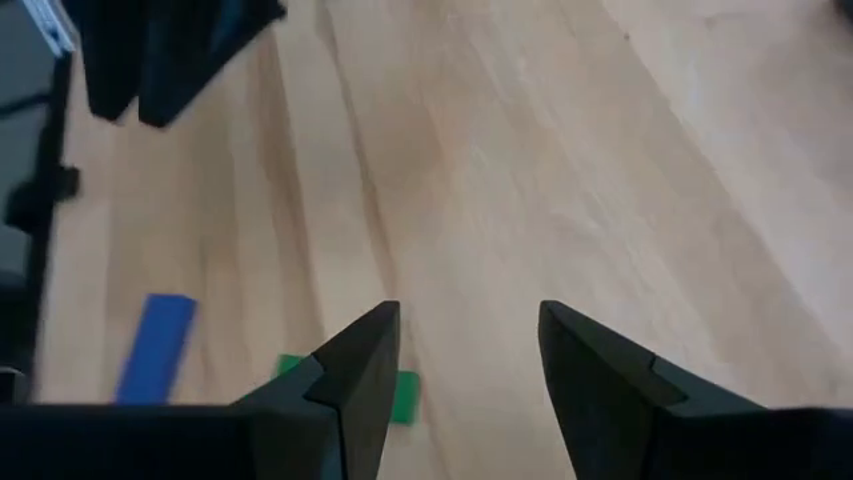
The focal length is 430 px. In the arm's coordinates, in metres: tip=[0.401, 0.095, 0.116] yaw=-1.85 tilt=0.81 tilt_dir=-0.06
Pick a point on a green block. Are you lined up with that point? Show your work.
Green block: at (407, 392)
Where the gripper would land, going straight down: (503, 376)
Error right in the image ≈ -0.047 m
Error up in the image ≈ -0.008 m
Image right, in the arm's axes = (cos(yaw), sin(yaw)) = (cos(-1.85), sin(-1.85)) = (-0.276, -0.961)
Image up, in the arm's axes = (-sin(yaw), cos(yaw)) = (0.961, -0.276)
Move = error right × image right + error up × image up = -0.047 × (-0.276, -0.961) + (-0.008) × (0.961, -0.276) = (0.005, 0.047) m
Goal = tip + move = (0.401, 0.095) + (0.005, 0.047) = (0.406, 0.142) m
Length of the move = √(0.005² + 0.047²) = 0.047 m
Lined up (within 0.02 m)? 0.047 ≥ 0.02, so no
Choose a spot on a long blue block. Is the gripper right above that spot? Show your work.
Long blue block: at (147, 382)
Where the gripper would land, going straight down: (503, 376)
Error right in the image ≈ -0.192 m
Error up in the image ≈ -0.001 m
Image right, in the arm's axes = (cos(yaw), sin(yaw)) = (cos(-1.85), sin(-1.85)) = (-0.276, -0.961)
Image up, in the arm's axes = (-sin(yaw), cos(yaw)) = (0.961, -0.276)
Move = error right × image right + error up × image up = -0.192 × (-0.276, -0.961) + (-0.001) × (0.961, -0.276) = (0.052, 0.185) m
Goal = tip + move = (0.401, 0.095) + (0.052, 0.185) = (0.453, 0.280) m
Length of the move = √(0.052² + 0.185²) = 0.192 m
Lined up (within 0.02 m)? 0.192 ≥ 0.02, so no
